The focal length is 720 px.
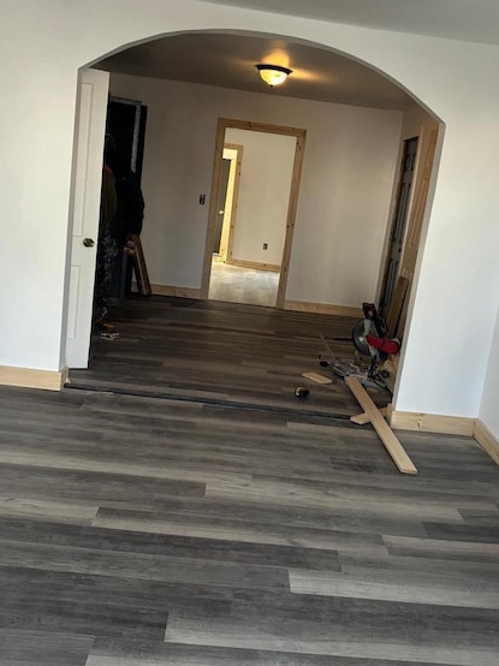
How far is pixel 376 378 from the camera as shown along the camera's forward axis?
6.04m

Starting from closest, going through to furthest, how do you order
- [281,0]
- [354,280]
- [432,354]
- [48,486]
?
[48,486] < [281,0] < [432,354] < [354,280]

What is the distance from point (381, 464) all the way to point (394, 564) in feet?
3.92

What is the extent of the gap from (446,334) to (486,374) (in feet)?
1.31

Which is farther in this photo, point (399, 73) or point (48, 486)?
point (399, 73)

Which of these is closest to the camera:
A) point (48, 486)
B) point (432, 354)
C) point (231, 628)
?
point (231, 628)

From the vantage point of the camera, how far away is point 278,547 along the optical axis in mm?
3129

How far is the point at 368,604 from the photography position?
2761 mm

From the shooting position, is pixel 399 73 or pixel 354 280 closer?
pixel 399 73

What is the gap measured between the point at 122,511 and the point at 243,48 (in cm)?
442

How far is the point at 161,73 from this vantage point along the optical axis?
846 cm

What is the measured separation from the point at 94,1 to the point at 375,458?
3243mm

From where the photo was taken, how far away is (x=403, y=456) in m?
4.32

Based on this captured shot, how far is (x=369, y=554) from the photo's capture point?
314 centimetres

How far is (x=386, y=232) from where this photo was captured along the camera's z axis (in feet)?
30.1

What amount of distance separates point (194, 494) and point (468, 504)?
1.49 m

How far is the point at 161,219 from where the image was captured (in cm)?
923

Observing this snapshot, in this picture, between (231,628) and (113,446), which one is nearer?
(231,628)

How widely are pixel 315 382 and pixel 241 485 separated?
2.28 metres

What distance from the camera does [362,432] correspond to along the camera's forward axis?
4814mm

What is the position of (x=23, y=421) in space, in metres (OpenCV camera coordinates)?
(-1.32, 0.52, 4.28)

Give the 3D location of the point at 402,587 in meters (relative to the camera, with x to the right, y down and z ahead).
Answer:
(0.63, 1.04, 2.91)

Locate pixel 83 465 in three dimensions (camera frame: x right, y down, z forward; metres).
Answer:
(-0.85, 0.69, 3.75)
